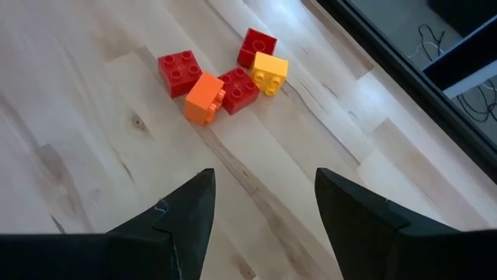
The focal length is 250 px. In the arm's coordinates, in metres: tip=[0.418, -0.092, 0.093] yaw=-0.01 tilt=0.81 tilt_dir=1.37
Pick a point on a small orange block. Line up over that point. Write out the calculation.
Small orange block: pixel (206, 96)
Where the gripper would land: (234, 214)
Error right in the picture ≈ -0.031 m
Error up in the picture ≈ 0.087 m
Picture right, in the arm's axes = (cos(yaw), sin(yaw)) = (cos(-0.01), sin(-0.01)) = (1.000, -0.010)
Picture up, in the arm's axes = (-sin(yaw), cos(yaw)) = (0.010, 1.000)
Move = error right · picture right + error up · picture up = -0.031 · (1.000, -0.010) + 0.087 · (0.010, 1.000) = (-0.030, 0.087) m
New position = tip + move = (0.418, -0.092) + (-0.030, 0.087) = (0.388, -0.005) m
Distance to move = √((-0.030)² + 0.087²) = 0.092 m
Already lined up (within 0.02 m)? 0.092 ≥ 0.02, so no
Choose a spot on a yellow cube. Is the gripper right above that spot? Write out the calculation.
Yellow cube: pixel (269, 66)
Where the gripper would land: (234, 214)
Error right in the picture ≈ 0.024 m
Error up in the picture ≈ 0.126 m
Picture right, in the arm's axes = (cos(yaw), sin(yaw)) = (cos(-0.01), sin(-0.01)) = (1.000, -0.010)
Picture up, in the arm's axes = (-sin(yaw), cos(yaw)) = (0.010, 1.000)
Move = error right · picture right + error up · picture up = 0.024 · (1.000, -0.010) + 0.126 · (0.010, 1.000) = (0.025, 0.126) m
New position = tip + move = (0.418, -0.092) + (0.025, 0.126) = (0.443, 0.034) m
Distance to move = √(0.025² + 0.126²) = 0.128 m
Lined up (within 0.02 m)? 0.128 ≥ 0.02, so no
